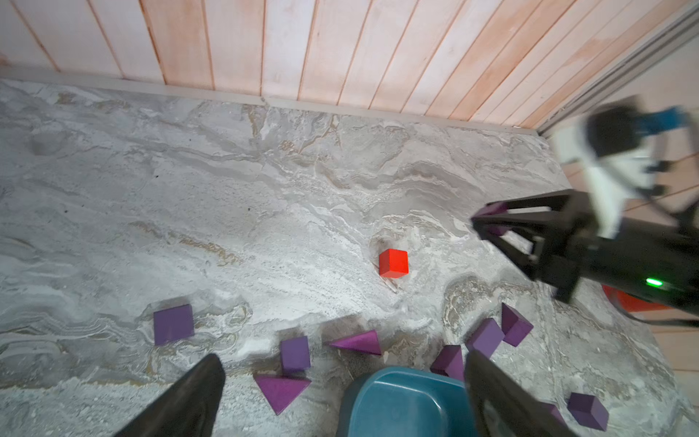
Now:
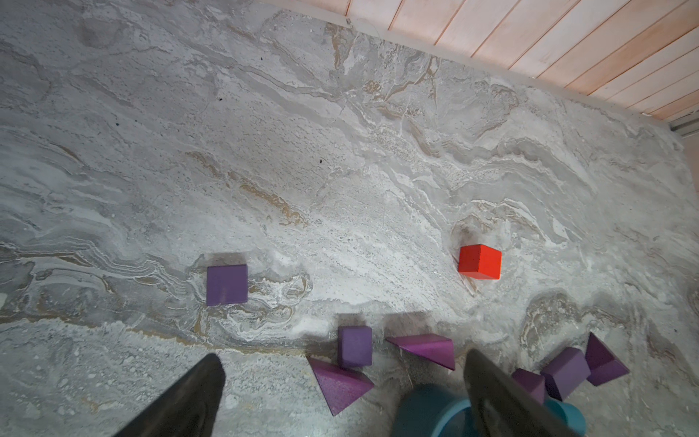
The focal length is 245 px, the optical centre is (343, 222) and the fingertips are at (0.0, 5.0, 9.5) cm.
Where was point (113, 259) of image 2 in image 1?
[66, 323]
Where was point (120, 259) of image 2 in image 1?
[73, 322]
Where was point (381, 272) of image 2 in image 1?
[312, 288]
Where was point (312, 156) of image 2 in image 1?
[241, 206]
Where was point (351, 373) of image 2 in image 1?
[294, 379]
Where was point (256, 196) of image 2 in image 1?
[195, 247]
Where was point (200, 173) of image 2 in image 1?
[143, 237]
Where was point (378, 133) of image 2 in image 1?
[296, 178]
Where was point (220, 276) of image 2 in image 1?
[165, 319]
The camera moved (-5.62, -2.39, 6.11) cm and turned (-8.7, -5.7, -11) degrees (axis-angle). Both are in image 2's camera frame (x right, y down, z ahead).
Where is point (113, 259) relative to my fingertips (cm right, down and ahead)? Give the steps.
In image 1: (66, 323)
Lens distortion: small, but non-square pixels can throw off triangulation
Depth ≈ 19.0 cm
Right of the camera ≈ -17.9 cm
Down from the camera ≈ 2.6 cm
From the fingertips = (right, down, depth) - fingertips = (-17.9, 2.6, 19.0) - (0.0, 5.0, 9.5) = (-17.9, -2.4, 9.5) cm
Would closing now pinch that exact spot? no
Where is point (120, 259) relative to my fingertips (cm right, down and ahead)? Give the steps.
In image 1: (73, 322)
Lens distortion: small, but non-square pixels can throw off triangulation
Depth ≈ 19.1 cm
Right of the camera ≈ -17.4 cm
Down from the camera ≈ 2.6 cm
From the fingertips = (right, down, depth) - fingertips = (-17.4, 2.6, 19.1) - (0.0, 5.0, 9.5) = (-17.4, -2.4, 9.6) cm
Would closing now pinch that exact spot? no
